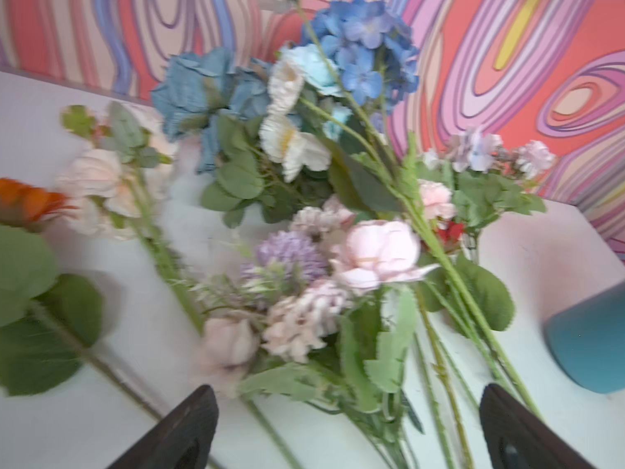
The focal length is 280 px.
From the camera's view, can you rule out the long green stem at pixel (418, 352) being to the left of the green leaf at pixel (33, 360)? yes
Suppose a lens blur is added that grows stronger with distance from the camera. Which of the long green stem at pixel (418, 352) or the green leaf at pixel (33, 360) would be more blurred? the long green stem
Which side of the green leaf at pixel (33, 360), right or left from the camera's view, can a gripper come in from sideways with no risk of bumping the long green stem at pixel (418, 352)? left
